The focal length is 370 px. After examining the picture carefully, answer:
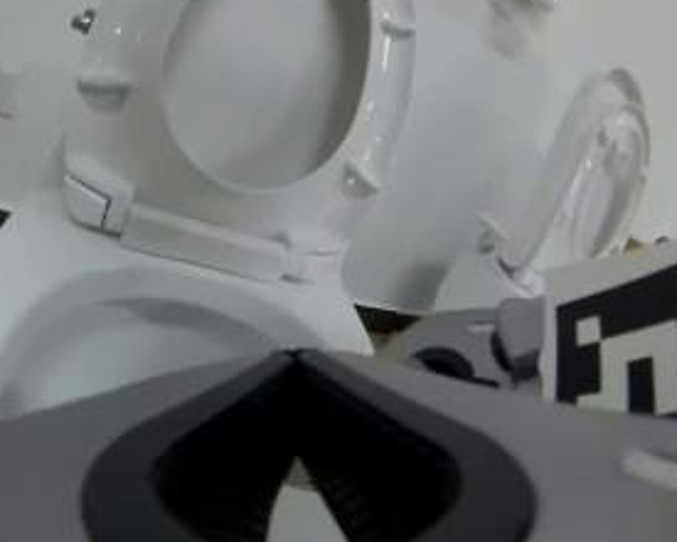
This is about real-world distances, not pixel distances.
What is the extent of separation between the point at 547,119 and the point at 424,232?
486 mm

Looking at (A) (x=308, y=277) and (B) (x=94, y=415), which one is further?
(A) (x=308, y=277)

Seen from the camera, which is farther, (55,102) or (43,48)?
(55,102)

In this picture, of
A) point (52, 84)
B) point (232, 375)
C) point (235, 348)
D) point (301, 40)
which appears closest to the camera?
point (232, 375)

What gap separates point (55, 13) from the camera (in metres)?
0.43

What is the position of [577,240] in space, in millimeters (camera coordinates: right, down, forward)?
(530, -47, 778)

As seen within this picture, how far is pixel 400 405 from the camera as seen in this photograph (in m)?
0.08

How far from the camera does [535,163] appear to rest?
1.02m

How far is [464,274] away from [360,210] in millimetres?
523

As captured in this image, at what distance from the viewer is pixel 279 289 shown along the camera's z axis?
411mm

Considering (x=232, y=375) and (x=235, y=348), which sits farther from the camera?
(x=235, y=348)

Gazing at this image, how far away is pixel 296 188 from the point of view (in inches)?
14.91

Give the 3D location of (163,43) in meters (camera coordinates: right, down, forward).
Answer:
(-0.155, -0.200, 0.264)

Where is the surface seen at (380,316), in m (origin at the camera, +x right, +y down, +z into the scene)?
(0.125, 0.137, 1.144)

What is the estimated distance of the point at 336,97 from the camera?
15.56 inches

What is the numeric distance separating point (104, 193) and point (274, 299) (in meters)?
0.20

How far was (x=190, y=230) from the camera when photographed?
0.34 m

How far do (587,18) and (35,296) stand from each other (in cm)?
131.2

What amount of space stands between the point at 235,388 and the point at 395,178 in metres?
0.85

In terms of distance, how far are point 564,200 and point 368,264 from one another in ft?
1.65

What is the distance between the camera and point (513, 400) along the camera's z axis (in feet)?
0.27

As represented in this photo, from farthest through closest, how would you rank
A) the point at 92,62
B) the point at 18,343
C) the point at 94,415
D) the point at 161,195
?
the point at 161,195 > the point at 92,62 > the point at 18,343 > the point at 94,415

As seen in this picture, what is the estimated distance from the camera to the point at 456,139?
87.8 cm
